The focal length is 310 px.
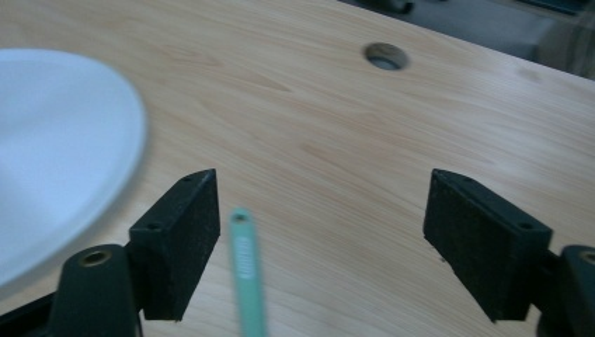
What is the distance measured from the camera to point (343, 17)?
357 millimetres

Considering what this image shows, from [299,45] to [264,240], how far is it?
213 mm

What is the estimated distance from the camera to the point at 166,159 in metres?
0.212

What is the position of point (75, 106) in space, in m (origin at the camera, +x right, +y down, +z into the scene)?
(-0.160, -0.045, 0.218)

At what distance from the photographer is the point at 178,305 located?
0.230ft

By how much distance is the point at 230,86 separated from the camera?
26.4 cm

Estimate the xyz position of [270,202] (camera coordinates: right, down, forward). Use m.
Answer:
(-0.018, 0.023, 0.200)

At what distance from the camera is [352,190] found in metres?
0.213

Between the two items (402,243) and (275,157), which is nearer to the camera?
(402,243)

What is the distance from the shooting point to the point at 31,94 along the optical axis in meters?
0.219

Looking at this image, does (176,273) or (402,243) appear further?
(402,243)

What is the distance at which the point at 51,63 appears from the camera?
240 millimetres

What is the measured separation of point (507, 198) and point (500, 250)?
188 millimetres

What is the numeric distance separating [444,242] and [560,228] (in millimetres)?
188

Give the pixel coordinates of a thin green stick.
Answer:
(246, 270)

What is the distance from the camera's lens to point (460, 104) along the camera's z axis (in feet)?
0.927

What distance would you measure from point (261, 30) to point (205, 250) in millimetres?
290

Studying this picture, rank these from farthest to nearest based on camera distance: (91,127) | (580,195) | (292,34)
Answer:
(292,34), (580,195), (91,127)
